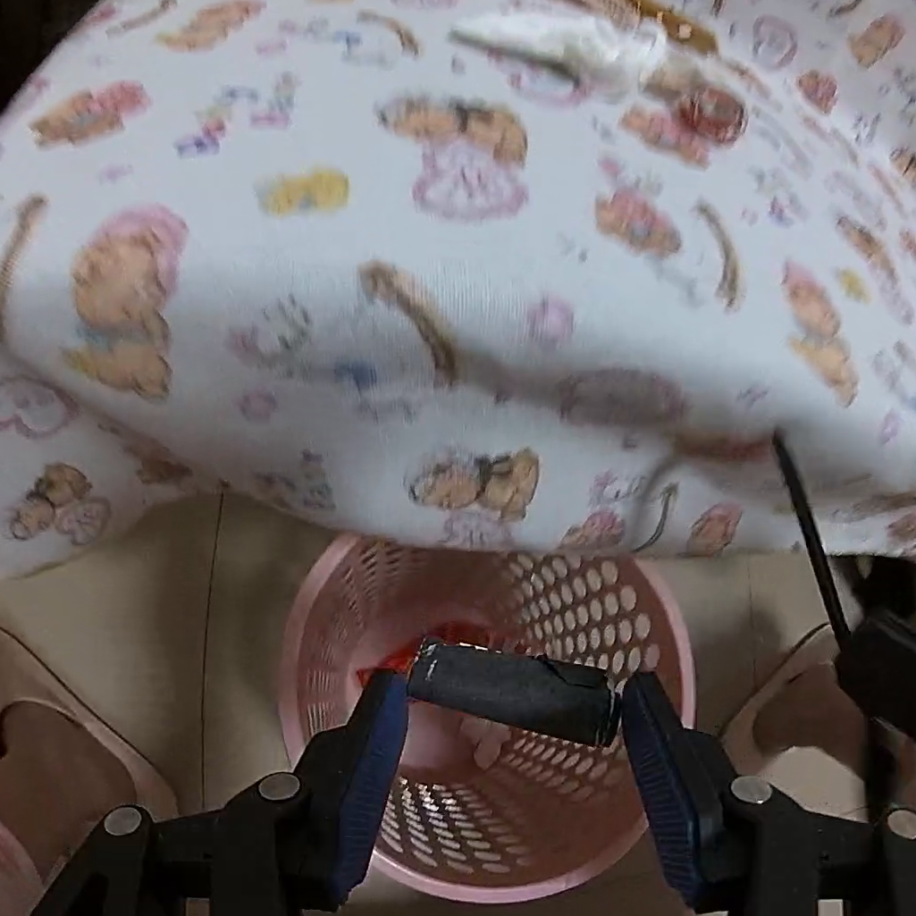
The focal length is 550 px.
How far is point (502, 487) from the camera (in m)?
0.156
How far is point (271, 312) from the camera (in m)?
0.085
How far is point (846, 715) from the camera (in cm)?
45.2
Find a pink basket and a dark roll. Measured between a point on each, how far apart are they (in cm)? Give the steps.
Pink basket: pixel (487, 848), depth ≈ 31.1 cm
Dark roll: pixel (514, 692), depth ≈ 12.0 cm
Gap in the image plane ≈ 16.3 cm
Depth gap = 31.1 - 12.0 = 19.1 cm
Total distance = sqrt(gap in the image plane^2 + depth gap^2) = sqrt(16.3^2 + 19.1^2) = 25.1 cm
